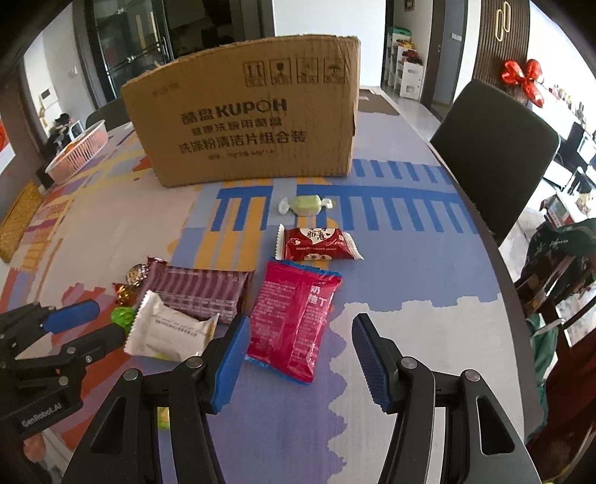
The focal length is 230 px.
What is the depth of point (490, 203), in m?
0.441
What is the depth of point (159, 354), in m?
0.120
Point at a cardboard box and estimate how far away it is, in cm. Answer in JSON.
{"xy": [263, 108], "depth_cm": 16.8}
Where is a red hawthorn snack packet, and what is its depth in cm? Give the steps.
Position in the image: (288, 318)
Edges: (253, 309), (324, 329)
Size in the image = sqrt((324 - 253)^2 + (329 - 309)^2) = 74 px
True size ≈ 4.7 cm
Distance from the camera = focal length * true size / size in the image = 230 * 4.7 / 74 = 14.6 cm
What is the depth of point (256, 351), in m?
0.131
